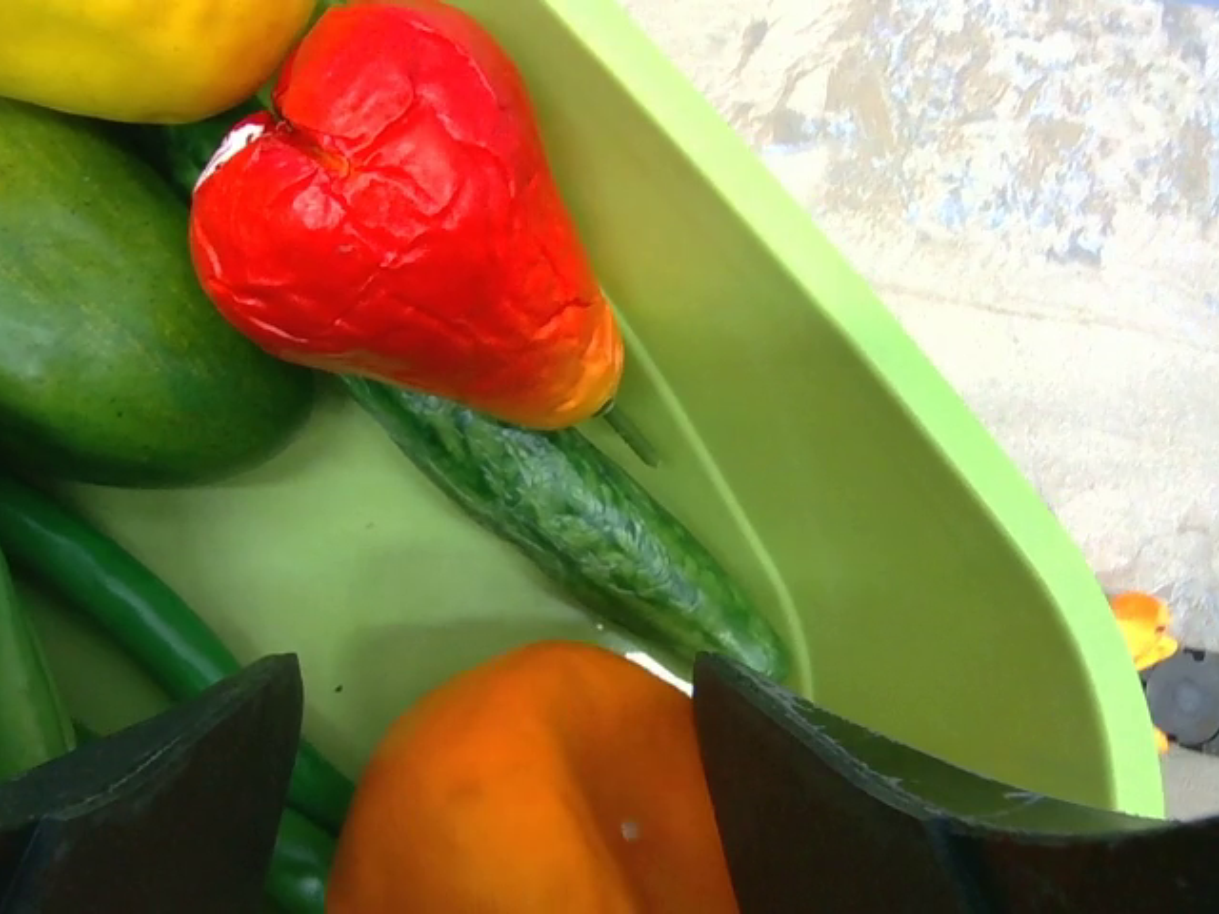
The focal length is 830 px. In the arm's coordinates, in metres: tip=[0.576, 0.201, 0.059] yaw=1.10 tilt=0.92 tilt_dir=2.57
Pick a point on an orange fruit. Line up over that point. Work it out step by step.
Orange fruit: pixel (541, 810)
Going straight down, the gripper lands at: (492, 671)
Gap right in the image ≈ 0.003 m
Gap up in the image ≈ -0.017 m
Image right, in the arm's axes = (cos(yaw), sin(yaw)) = (cos(1.10), sin(1.10)) = (0.454, 0.891)
Image up, in the arm's axes = (-sin(yaw), cos(yaw)) = (-0.891, 0.454)
Move = gap right × image right + gap up × image up = 0.003 × (0.454, 0.891) + (-0.017) × (-0.891, 0.454) = (0.017, -0.005) m
New position = tip + move = (0.576, 0.201) + (0.017, -0.005) = (0.593, 0.196) m
Distance to move = √(0.017² + (-0.005)²) = 0.018 m
Lined up before the move (within 0.02 m)? 0.018 < 0.02, so yes
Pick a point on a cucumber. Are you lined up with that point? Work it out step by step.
Cucumber: pixel (570, 515)
Going straight down, the gripper lands at: (492, 671)
Gap right in the image ≈ 0.012 m
Gap up in the image ≈ 0.026 m
Image right, in the arm's axes = (cos(yaw), sin(yaw)) = (cos(1.10), sin(1.10)) = (0.454, 0.891)
Image up, in the arm's axes = (-sin(yaw), cos(yaw)) = (-0.891, 0.454)
Move = gap right × image right + gap up × image up = 0.012 × (0.454, 0.891) + 0.026 × (-0.891, 0.454) = (-0.018, 0.022) m
New position = tip + move = (0.576, 0.201) + (-0.018, 0.022) = (0.558, 0.223) m
Distance to move = √((-0.018)² + 0.022²) = 0.028 m
Lined up (within 0.02 m)? 0.028 ≥ 0.02, so no
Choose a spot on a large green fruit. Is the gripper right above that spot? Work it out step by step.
Large green fruit: pixel (27, 305)
Going straight down, the gripper lands at: (492, 671)
Gap right in the image ≈ -0.071 m
Gap up in the image ≈ 0.054 m
Image right, in the arm's axes = (cos(yaw), sin(yaw)) = (cos(1.10), sin(1.10)) = (0.454, 0.891)
Image up, in the arm's axes = (-sin(yaw), cos(yaw)) = (-0.891, 0.454)
Move = gap right × image right + gap up × image up = -0.071 × (0.454, 0.891) + 0.054 × (-0.891, 0.454) = (-0.080, -0.039) m
New position = tip + move = (0.576, 0.201) + (-0.080, -0.039) = (0.496, 0.162) m
Distance to move = √((-0.080)² + (-0.039)²) = 0.089 m
Lined up (within 0.02 m)? 0.089 ≥ 0.02, so no
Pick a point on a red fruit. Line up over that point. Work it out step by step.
Red fruit: pixel (399, 219)
Going straight down, the gripper lands at: (492, 671)
Gap right in the image ≈ -0.018 m
Gap up in the image ≈ 0.054 m
Image right, in the arm's axes = (cos(yaw), sin(yaw)) = (cos(1.10), sin(1.10)) = (0.454, 0.891)
Image up, in the arm's axes = (-sin(yaw), cos(yaw)) = (-0.891, 0.454)
Move = gap right × image right + gap up × image up = -0.018 × (0.454, 0.891) + 0.054 × (-0.891, 0.454) = (-0.056, 0.008) m
New position = tip + move = (0.576, 0.201) + (-0.056, 0.008) = (0.520, 0.209) m
Distance to move = √((-0.056)² + 0.008²) = 0.057 m
Lined up before the move (within 0.02 m)? 0.057 ≥ 0.02, so no
